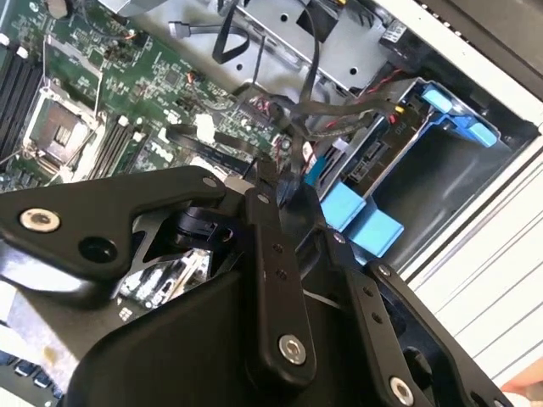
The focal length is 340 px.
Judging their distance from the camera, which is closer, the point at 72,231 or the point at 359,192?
the point at 72,231

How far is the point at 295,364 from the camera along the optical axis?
6.2 centimetres

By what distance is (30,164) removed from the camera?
37.3 cm

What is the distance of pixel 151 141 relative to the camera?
0.350 m

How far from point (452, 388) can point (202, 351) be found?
6.2 cm

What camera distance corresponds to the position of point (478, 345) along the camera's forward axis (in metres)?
0.405

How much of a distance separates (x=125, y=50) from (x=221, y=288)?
325 mm

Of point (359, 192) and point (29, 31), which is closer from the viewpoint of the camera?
point (359, 192)

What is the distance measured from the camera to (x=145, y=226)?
0.088m

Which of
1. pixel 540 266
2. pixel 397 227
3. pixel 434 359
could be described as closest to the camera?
pixel 434 359

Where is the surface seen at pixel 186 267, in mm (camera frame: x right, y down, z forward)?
(-96, 74, 381)

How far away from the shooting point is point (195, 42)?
0.324m

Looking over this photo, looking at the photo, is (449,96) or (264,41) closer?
(449,96)

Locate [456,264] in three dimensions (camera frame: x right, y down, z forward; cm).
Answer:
(21.0, 7.0, 37.8)

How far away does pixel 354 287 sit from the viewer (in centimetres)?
9.1

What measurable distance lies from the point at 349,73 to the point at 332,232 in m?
0.156

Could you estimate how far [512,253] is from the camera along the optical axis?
1.198 feet

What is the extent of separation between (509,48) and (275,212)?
145 millimetres

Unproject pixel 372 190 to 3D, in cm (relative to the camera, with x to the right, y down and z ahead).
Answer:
(6.3, -0.8, 21.0)

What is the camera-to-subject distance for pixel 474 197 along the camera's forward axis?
0.619ft

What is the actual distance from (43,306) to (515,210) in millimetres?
419

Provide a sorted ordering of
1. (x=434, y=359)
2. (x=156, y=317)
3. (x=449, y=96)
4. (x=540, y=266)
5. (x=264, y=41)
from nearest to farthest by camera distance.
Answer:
(x=156, y=317) → (x=434, y=359) → (x=449, y=96) → (x=264, y=41) → (x=540, y=266)

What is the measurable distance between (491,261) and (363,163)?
0.882 ft
